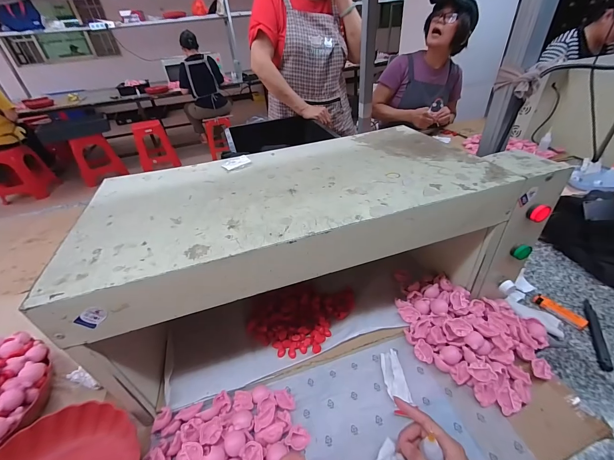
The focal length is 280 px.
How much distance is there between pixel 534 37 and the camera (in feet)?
1.211

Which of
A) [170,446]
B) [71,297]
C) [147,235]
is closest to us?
[71,297]

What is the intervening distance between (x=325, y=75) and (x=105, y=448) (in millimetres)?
1302

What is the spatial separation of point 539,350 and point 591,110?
1045mm

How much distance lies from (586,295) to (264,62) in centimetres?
123.8

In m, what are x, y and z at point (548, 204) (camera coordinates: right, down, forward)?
(0.355, -0.038, 0.407)

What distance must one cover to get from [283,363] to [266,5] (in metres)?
1.260

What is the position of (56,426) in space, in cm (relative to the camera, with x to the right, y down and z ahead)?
(-36.7, 28.7, 40.5)

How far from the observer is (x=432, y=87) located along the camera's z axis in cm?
143.2

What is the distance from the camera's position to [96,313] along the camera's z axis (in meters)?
0.279

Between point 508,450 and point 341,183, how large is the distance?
41.9cm

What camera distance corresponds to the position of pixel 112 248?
319 mm

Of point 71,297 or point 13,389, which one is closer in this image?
point 71,297

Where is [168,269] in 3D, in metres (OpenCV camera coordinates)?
(-0.141, 0.040, 0.280)

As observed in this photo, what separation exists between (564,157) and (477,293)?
98.8 centimetres

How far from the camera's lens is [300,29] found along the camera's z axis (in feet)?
3.596

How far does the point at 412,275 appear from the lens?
57.7 centimetres

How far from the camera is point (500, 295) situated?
528mm

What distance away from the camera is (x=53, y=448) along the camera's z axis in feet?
1.301

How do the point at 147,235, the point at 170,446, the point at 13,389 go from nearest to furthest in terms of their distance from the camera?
the point at 147,235, the point at 170,446, the point at 13,389

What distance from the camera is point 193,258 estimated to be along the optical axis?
292 millimetres

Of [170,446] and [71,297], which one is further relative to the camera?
[170,446]
